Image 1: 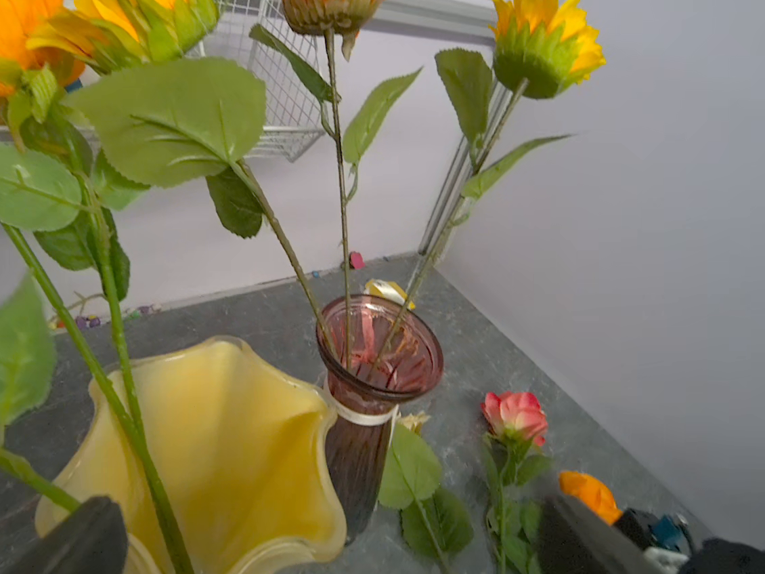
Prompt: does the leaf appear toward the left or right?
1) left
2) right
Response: 1

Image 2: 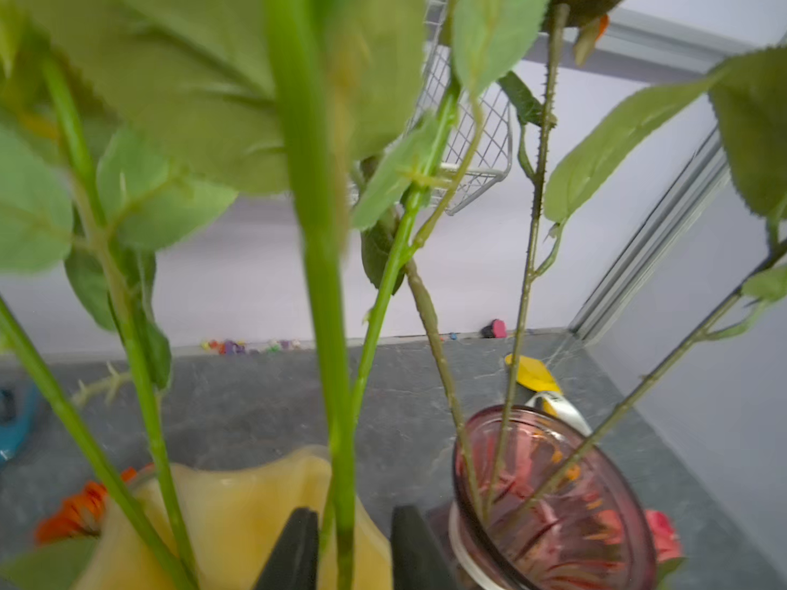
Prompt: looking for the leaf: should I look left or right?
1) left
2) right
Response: 2

